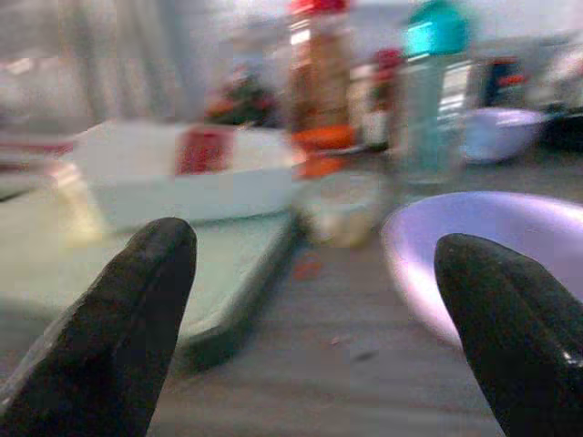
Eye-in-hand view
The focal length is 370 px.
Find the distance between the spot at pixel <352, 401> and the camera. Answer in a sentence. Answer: I'd estimate 202 mm.
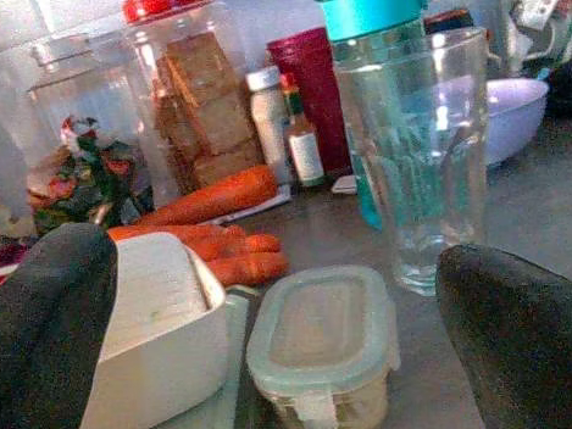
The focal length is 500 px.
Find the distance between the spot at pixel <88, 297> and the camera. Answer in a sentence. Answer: I'd estimate 79 mm.
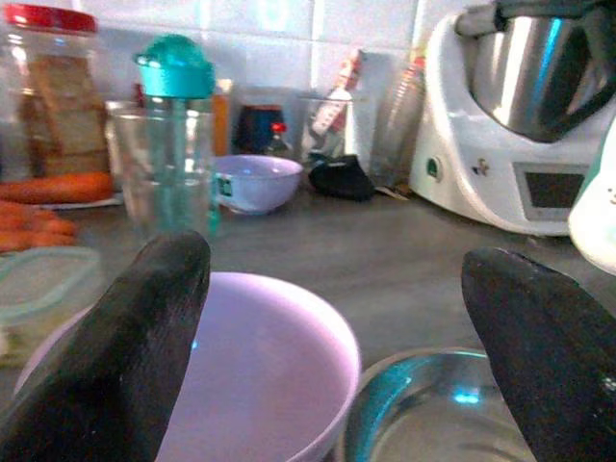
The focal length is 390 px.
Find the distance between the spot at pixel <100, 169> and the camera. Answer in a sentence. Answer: I'd estimate 566 mm.
